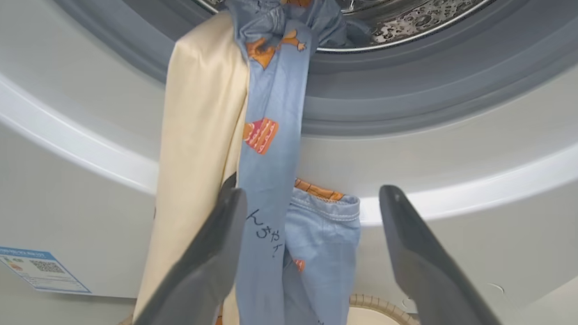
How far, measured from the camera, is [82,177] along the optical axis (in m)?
0.237

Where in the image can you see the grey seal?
(488, 53)

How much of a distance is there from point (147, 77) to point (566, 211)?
0.930 ft

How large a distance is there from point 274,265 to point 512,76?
19.1 cm

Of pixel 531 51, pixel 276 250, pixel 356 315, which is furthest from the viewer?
pixel 356 315

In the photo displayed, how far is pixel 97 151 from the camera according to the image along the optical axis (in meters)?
0.232

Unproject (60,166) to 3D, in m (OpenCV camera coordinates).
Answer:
(-0.151, 0.003, 0.230)

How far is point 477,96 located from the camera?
0.607 feet

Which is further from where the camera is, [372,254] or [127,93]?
[372,254]

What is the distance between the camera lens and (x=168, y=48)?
0.582 ft

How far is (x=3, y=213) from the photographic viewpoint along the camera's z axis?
11.03 inches

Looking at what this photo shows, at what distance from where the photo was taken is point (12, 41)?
0.561 ft

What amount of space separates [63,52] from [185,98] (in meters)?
0.069

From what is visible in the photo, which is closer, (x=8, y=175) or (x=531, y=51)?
(x=531, y=51)

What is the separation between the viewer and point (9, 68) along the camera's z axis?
187mm

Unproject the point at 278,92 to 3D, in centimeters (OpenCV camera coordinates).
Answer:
(-0.6, -3.9, 18.3)

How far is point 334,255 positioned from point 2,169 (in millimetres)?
240

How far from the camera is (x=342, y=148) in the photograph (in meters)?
0.219

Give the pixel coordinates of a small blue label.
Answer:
[36,267]
